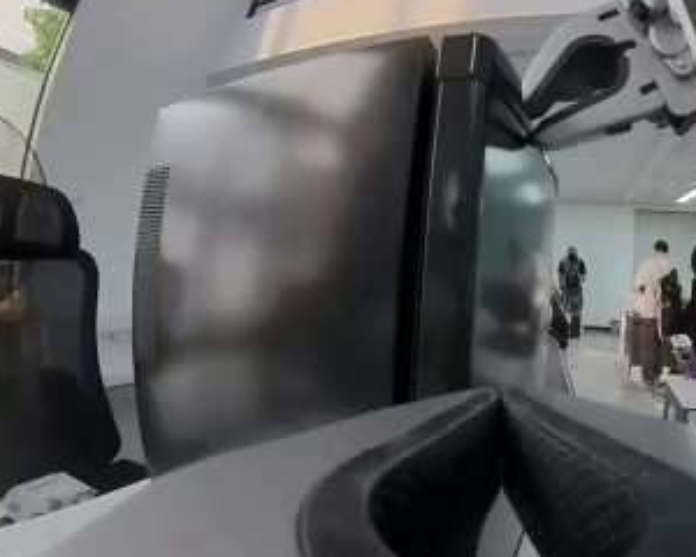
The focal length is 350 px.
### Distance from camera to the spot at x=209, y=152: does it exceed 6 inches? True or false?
true

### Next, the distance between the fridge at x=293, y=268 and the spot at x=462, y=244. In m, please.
0.117 metres

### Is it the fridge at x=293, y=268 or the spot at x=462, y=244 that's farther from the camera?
the fridge at x=293, y=268

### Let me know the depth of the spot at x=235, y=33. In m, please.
2.670 metres

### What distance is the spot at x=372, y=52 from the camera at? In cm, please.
20.5 centimetres

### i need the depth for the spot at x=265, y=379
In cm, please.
26.9 centimetres

